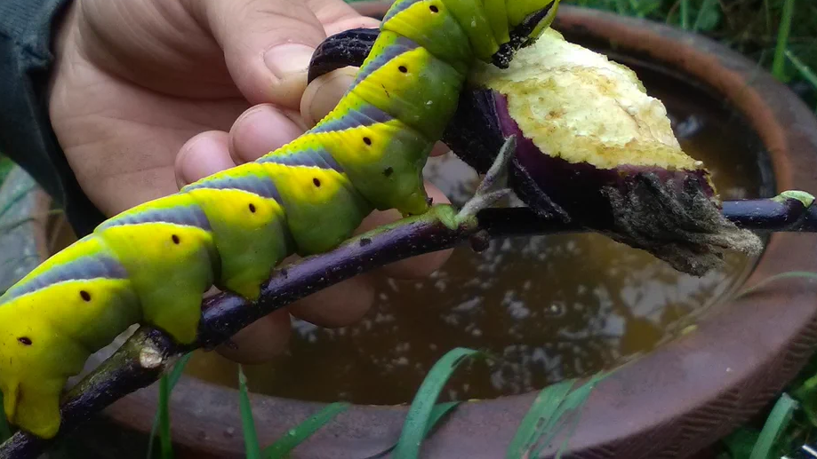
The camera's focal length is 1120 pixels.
Query: Depth comparison between point (250, 143) and the bitten eggplant @ (581, 150): which is farther?
A: the bitten eggplant @ (581, 150)
B: point (250, 143)
Result: B
Query: how far is point (42, 298) from the bitten eggplant @ (581, 150) in real life
A: 3.9 in
B: 7.2 in
C: 2.2 in
Result: A
Query: How far is point (597, 184) away from point (250, 143)?
A: 3.5 in
B: 5.8 in
Result: A
Query: Camera distance of point (597, 184)?
A: 7.7 in
B: 13.8 in
Result: A
Query: What depth would a depth sensor at the camera report for point (259, 235)?
A: 8.2 in
B: 3.5 in
C: 5.4 in
Result: A
Query: Point (42, 298) is how far from the camera?
A: 14.5 in
B: 8.0 in
Result: B
